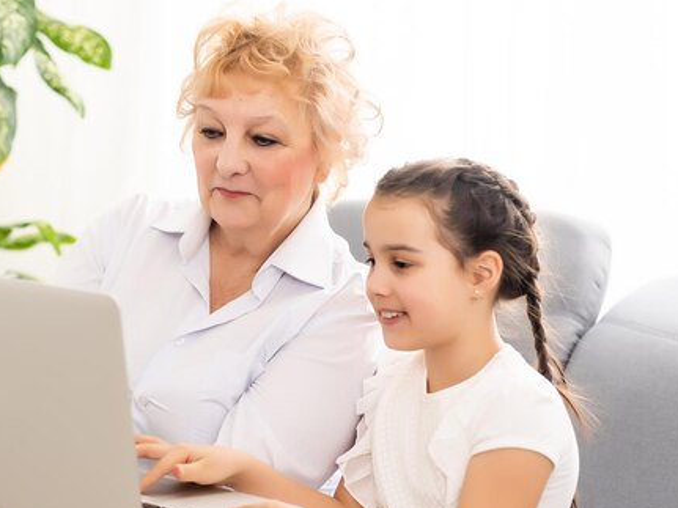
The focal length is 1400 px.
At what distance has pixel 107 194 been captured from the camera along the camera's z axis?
369 centimetres

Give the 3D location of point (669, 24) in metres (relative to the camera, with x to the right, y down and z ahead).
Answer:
(0.64, -0.45, 2.74)

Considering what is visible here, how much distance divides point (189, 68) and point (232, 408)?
6.57 ft

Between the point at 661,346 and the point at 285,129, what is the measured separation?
28.7 inches

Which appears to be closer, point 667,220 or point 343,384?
point 343,384

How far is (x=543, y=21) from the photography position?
2910 millimetres

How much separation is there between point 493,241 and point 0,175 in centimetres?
221

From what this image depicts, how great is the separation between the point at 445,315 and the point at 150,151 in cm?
222

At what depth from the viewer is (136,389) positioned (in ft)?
5.97

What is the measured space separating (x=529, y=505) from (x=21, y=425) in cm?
54

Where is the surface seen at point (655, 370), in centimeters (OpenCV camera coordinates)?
(47, 17, 210)

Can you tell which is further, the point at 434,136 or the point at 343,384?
the point at 434,136

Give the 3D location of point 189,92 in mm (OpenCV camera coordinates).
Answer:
(-200, -217, 1871)

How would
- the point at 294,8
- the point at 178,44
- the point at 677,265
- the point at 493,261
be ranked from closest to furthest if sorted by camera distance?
the point at 493,261
the point at 294,8
the point at 677,265
the point at 178,44

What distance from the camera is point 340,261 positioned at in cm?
188

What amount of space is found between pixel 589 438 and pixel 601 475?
6 cm

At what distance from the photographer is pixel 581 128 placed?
287 cm

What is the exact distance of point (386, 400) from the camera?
170 cm

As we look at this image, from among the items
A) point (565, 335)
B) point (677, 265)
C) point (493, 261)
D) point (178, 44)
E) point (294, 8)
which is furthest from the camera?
point (178, 44)

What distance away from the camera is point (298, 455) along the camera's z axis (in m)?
1.73

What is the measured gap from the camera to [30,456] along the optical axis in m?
1.35

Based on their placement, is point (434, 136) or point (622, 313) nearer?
point (622, 313)

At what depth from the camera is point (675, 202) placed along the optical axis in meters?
2.76
